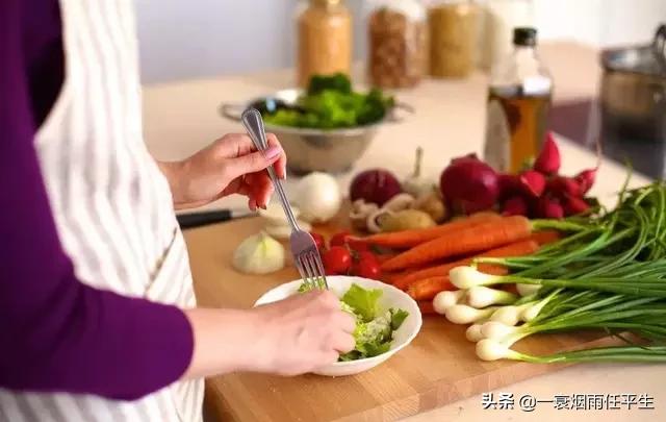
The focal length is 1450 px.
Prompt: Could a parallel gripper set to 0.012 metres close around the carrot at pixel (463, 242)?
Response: No

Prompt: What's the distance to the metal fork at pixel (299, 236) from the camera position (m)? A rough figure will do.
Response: 1.5 metres

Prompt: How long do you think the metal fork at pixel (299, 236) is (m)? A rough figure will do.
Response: 0.2 metres

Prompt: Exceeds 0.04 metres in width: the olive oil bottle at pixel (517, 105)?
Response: Yes

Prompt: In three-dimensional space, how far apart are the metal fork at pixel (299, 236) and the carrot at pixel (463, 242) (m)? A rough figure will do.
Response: 0.2 metres

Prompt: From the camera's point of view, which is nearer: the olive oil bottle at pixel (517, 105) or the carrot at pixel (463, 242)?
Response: The carrot

